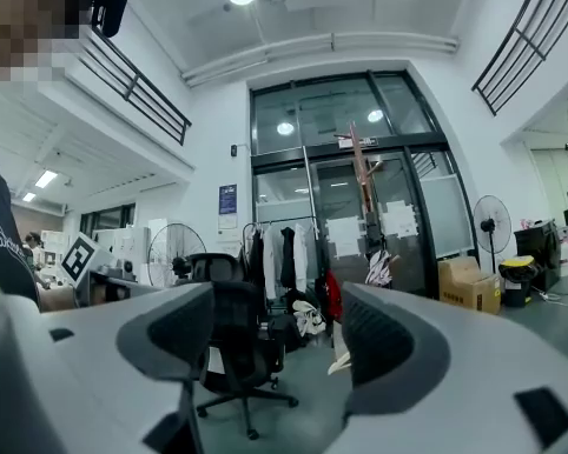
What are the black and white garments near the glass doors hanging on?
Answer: A clothes rack
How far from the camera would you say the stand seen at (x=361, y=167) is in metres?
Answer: 0.70m
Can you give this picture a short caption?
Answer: A robot's gripper points towards a clothes rack and tall glass doors in a bright, white-walled workspace.
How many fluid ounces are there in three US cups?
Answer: Three US cups contain 24 US fluid ounces.
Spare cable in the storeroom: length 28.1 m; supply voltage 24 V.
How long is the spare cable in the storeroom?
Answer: The spare cable in the storeroom is 28.1 m long.
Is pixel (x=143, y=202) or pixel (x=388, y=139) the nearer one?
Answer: Pixel (x=388, y=139)
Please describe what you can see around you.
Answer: You are in a high-ceilinged indoor space with white walls, railings above on both sides, and tall dark-framed glass doors straight ahead. In front of the doors are a rack of clothes and a black office chair, with fans to either side and a cardboard box on the right. Your grey and black gripper fills the lower part of the view, and part of a person shows at the left edge.
